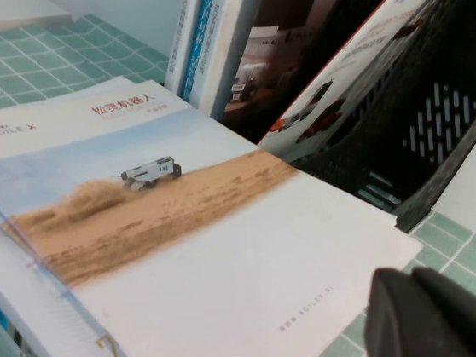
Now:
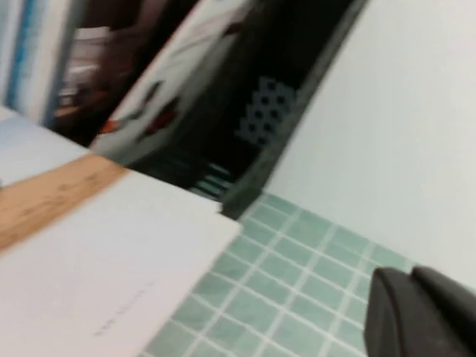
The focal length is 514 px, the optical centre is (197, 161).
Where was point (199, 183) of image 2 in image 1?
[360, 192]
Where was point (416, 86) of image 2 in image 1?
out of view
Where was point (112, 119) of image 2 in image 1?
[281, 118]
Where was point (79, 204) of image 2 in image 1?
[250, 198]
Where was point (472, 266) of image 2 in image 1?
out of view
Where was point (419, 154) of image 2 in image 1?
out of view
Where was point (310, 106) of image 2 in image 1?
out of view
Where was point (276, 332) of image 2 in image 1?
out of view
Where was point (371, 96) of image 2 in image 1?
out of view
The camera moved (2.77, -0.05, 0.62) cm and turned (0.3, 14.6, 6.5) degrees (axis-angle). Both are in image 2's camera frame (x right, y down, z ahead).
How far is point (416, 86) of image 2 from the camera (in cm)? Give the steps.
In image 1: out of view, so can't triangulate
Depth ≈ 51.2 cm
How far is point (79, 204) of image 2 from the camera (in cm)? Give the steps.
In image 1: (250, 198)
Lens distortion: small
Without the rotation = (250, 198) rotated by (-0.3, -14.6, -6.5) degrees = (123, 202)
Shift in x = 123 - 79 = 44 px
Pixels from centre = 123 - 197 = -74 px
Depth = (focal length · move right - pixels from centre · move ahead) / shift = (514 · 2.77 - (-74) · 0.62) / 44 = (1423.78 - (-45.88)) / 44 = 1469.66 / 44 = 33.4 cm
